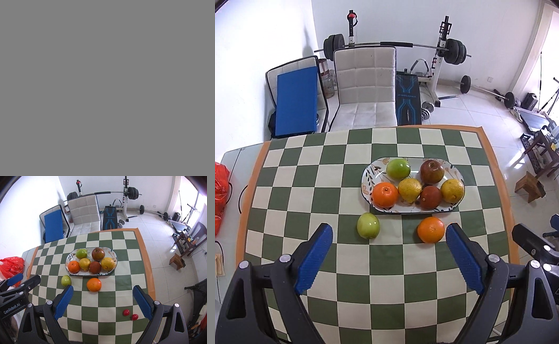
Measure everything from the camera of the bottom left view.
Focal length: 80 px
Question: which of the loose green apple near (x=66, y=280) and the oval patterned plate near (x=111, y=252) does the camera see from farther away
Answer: The oval patterned plate.

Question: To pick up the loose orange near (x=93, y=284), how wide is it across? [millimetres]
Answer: 66 millimetres.

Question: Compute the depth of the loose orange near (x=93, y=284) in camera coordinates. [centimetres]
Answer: 32.8 centimetres.

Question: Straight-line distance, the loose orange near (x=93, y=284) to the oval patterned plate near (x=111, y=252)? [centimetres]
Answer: 18.9 centimetres.

